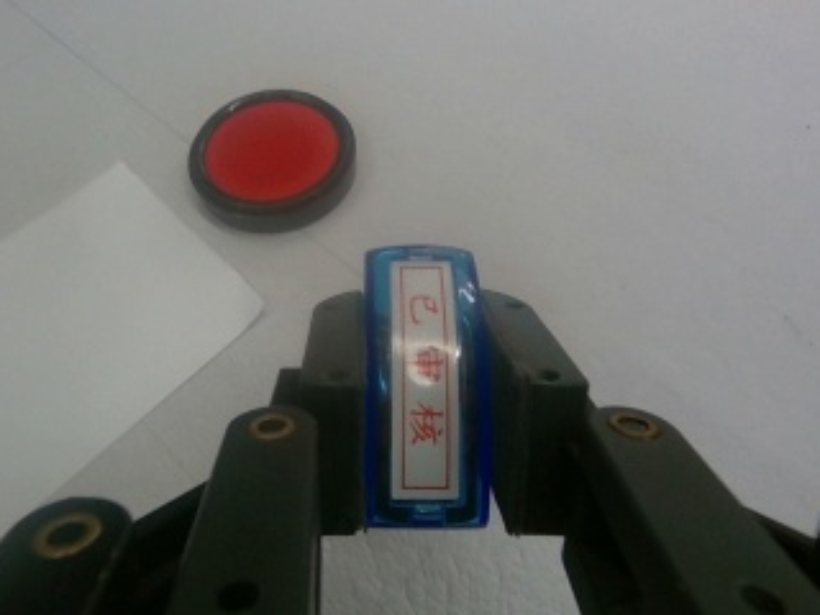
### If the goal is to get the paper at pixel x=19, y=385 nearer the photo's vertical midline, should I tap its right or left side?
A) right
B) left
B

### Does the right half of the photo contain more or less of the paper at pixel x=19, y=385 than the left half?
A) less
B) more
A

